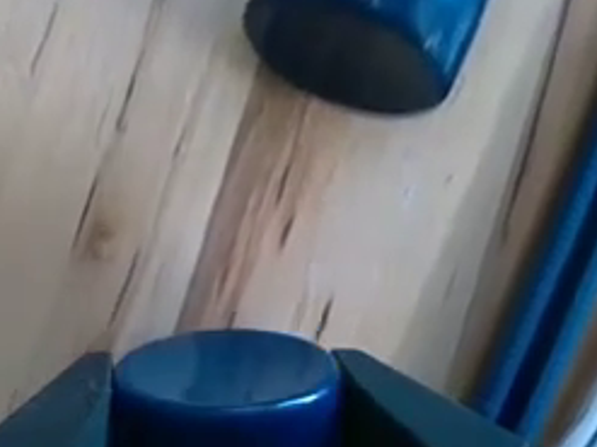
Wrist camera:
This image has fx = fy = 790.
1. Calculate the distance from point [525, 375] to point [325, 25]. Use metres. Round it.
roughly 0.06 metres
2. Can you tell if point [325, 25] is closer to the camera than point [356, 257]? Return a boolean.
True
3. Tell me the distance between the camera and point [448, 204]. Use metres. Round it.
Maybe 0.13 metres.
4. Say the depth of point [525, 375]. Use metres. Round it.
The depth is 0.13 metres.
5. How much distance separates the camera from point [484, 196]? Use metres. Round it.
The camera is 0.13 metres from point [484, 196].
